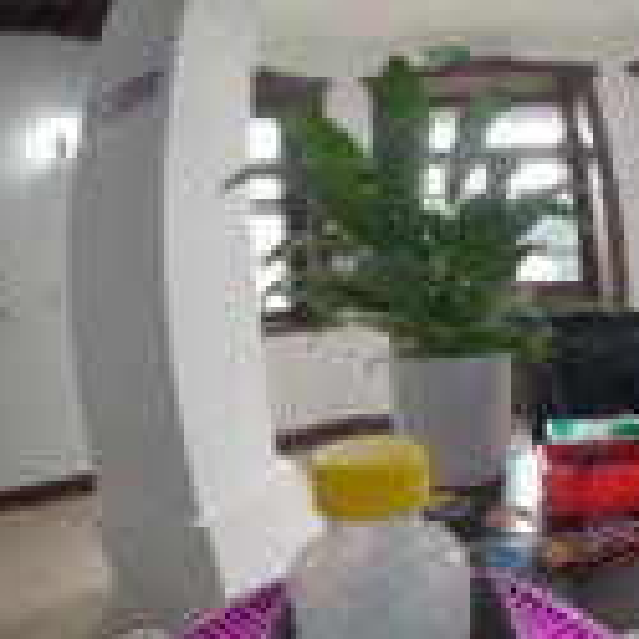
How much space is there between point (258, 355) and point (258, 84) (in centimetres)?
272.6

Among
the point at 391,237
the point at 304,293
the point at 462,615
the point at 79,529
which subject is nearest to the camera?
the point at 462,615

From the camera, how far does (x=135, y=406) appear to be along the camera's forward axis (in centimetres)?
113.8

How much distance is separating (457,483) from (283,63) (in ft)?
12.84

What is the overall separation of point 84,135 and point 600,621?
1626 mm

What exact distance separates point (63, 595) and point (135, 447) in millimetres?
1065

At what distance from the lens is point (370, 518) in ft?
0.39

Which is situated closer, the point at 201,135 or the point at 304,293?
the point at 304,293

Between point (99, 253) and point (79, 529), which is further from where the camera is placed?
point (79, 529)

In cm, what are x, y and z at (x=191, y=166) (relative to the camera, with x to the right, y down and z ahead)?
(-37.1, -44.5, 118.9)

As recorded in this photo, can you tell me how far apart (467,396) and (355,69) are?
373.3cm

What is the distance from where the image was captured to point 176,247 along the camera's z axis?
1.13 metres

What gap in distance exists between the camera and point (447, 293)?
49.5 cm

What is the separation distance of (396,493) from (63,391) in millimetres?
3192

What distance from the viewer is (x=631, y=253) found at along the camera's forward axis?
2.73 meters

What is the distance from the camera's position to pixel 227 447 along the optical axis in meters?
1.25

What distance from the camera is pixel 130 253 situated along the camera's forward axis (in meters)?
1.12

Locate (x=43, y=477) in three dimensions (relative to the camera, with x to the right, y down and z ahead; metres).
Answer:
(-2.016, 0.980, 2.570)

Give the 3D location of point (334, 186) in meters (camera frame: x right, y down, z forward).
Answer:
(0.014, -0.154, 0.502)

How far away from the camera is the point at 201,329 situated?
120.1cm

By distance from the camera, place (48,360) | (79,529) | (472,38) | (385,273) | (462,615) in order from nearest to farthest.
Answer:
(462,615), (385,273), (79,529), (48,360), (472,38)

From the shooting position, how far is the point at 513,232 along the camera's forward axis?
1.408ft

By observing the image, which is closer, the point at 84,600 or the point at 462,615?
the point at 462,615
